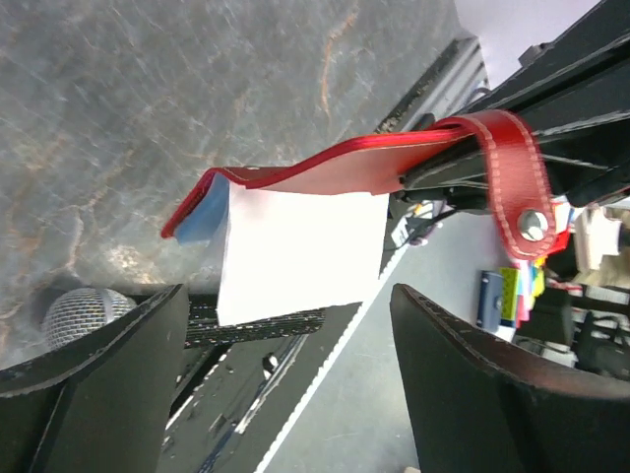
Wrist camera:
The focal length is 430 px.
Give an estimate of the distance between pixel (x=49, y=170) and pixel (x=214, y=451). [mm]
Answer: My estimate is 260 millimetres.
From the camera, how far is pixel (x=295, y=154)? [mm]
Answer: 407 millimetres from the camera.
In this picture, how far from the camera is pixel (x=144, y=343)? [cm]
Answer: Roughly 10.0 centimetres.
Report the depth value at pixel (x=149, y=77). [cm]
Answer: Pixel (x=149, y=77) sits about 29.4 centimetres away.
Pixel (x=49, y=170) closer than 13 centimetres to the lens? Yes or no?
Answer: No.
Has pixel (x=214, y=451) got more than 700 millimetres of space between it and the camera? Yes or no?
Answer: No.
